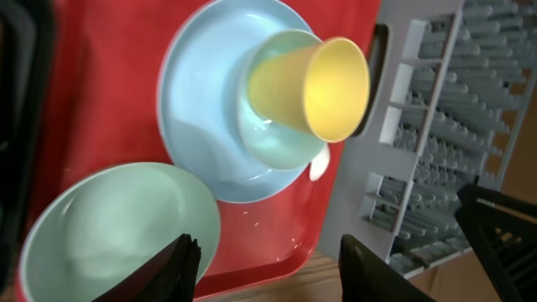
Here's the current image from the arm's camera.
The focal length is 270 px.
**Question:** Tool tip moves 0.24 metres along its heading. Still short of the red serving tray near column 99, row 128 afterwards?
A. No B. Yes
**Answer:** A

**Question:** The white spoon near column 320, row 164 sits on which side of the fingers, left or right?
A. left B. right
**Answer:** B

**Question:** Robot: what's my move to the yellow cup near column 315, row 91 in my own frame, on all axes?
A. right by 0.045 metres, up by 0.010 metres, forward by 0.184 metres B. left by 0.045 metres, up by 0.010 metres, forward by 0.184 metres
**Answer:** A

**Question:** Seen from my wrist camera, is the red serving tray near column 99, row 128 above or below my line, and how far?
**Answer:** Up by 0.003 metres

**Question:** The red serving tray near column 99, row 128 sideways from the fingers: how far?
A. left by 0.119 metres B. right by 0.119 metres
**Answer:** A

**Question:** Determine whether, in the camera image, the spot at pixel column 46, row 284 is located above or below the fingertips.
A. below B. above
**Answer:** A

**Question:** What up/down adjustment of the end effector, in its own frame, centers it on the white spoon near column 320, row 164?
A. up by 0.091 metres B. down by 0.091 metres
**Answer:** B

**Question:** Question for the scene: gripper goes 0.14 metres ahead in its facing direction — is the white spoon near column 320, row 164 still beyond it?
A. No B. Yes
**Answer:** B

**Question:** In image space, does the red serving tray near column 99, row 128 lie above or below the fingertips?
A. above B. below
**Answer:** A

